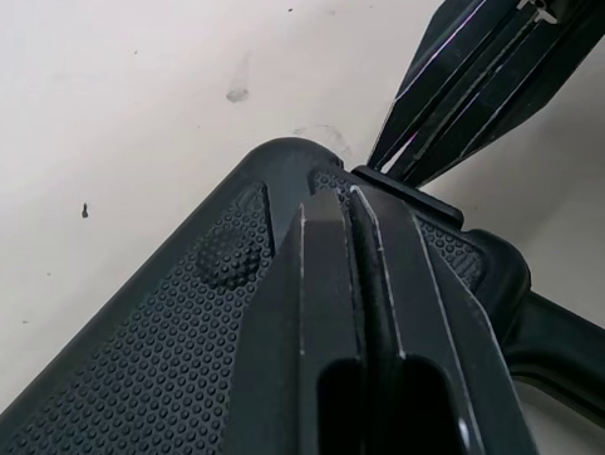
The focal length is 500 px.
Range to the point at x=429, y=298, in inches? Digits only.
2.5
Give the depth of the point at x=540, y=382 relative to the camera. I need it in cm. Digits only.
10.8
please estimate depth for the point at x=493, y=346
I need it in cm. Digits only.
6.0
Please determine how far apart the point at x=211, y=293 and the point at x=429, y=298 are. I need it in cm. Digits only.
5.0
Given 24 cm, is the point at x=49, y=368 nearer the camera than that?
yes
